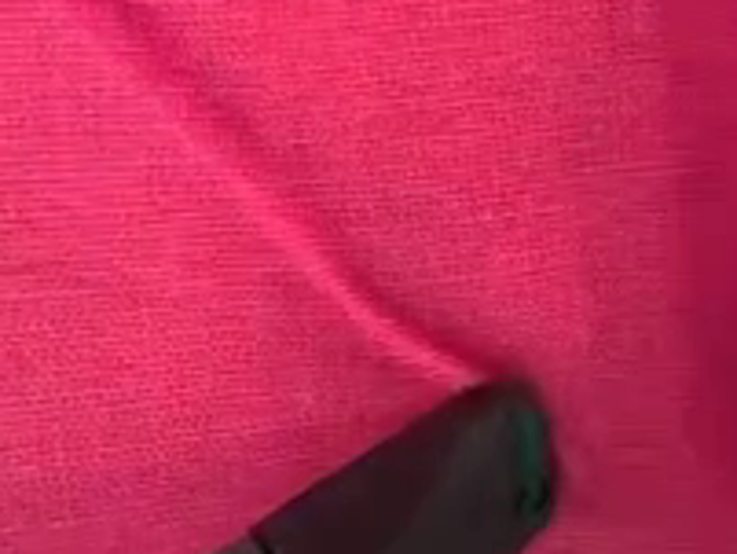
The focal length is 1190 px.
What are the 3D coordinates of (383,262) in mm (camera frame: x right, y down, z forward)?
(2, -1, 104)

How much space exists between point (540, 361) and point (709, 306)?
0.051 ft

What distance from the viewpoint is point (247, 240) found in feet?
0.343

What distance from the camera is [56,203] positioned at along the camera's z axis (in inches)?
4.14

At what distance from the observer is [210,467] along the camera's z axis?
0.351ft

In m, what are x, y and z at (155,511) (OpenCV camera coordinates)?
(-0.017, 0.020, 0.108)

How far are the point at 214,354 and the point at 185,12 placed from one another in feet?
0.093

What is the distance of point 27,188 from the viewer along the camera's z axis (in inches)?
4.14

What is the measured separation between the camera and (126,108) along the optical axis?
10.4cm

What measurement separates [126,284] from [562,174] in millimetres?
37

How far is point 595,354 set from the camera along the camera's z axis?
0.342 feet

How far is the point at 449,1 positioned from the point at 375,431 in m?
0.037

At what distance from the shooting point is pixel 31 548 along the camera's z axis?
10.9 centimetres

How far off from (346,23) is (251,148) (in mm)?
13

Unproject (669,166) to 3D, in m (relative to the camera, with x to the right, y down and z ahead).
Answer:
(0.026, -0.009, 0.100)

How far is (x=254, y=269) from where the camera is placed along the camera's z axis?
0.343 ft

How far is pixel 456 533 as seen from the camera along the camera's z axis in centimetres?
8.4
